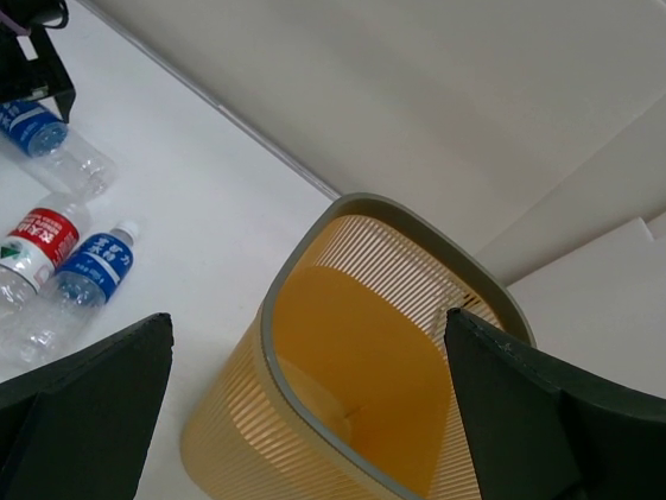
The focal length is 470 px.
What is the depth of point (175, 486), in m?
0.50
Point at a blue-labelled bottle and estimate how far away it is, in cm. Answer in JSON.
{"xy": [50, 324], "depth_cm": 52.8}
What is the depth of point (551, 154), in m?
0.75
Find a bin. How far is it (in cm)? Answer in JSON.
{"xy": [324, 434], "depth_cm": 28.8}
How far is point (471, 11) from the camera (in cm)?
68.2
